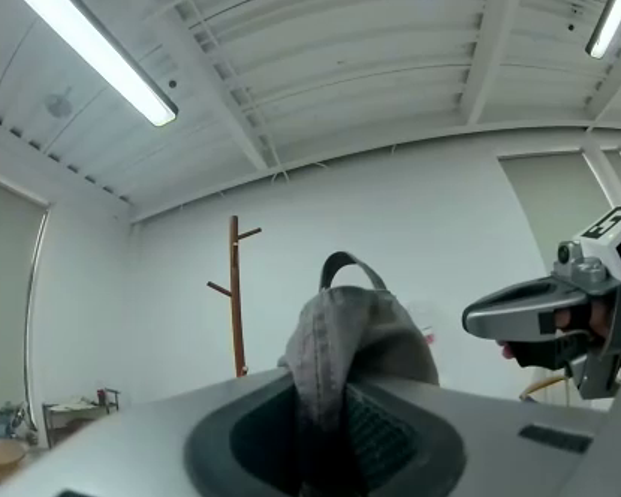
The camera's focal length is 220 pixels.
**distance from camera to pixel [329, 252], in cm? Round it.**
157 cm

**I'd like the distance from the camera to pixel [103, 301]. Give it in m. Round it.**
1.63 m

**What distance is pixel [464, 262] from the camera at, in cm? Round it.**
133 cm

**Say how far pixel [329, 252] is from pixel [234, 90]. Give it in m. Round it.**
1.25 m

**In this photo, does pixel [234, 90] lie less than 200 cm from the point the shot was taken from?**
yes

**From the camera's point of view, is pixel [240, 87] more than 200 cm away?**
no

